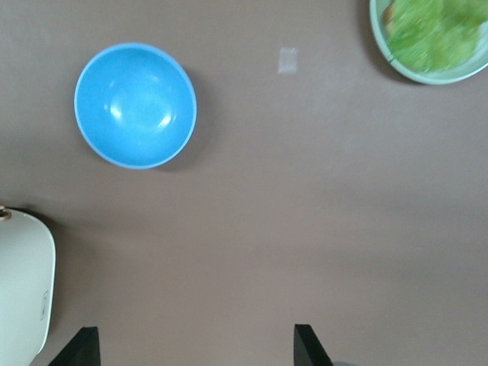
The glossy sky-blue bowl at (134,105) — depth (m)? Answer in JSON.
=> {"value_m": 0.407}
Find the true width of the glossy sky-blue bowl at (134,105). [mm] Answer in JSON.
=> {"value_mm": 135}
